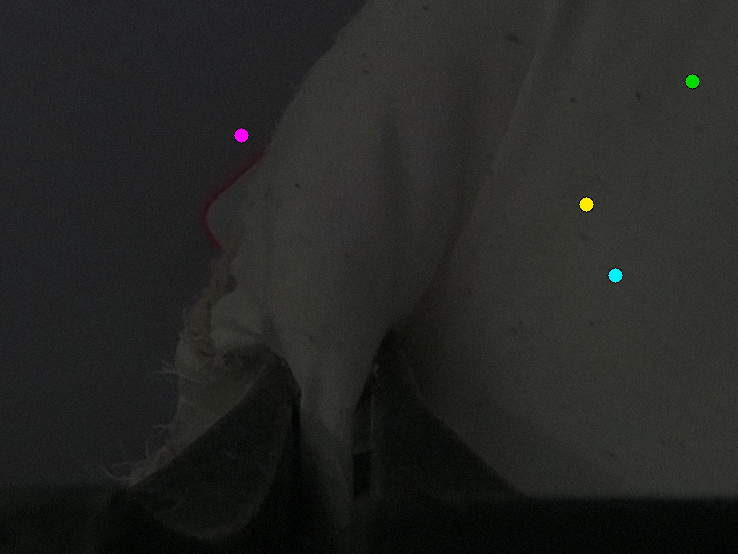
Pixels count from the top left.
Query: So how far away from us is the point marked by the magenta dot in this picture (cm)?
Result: 71.1 cm, roughly.
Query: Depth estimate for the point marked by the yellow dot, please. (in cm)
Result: The camera is 15.9 cm from the point marked by the yellow dot.
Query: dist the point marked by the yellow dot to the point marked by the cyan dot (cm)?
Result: 1.5 cm or so.
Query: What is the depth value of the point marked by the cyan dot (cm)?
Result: It's 15.4 cm away.
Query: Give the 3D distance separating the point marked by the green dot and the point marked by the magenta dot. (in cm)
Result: It comes to 58.2 cm.
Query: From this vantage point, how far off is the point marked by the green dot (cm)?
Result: The camera is 16.4 cm from the point marked by the green dot.
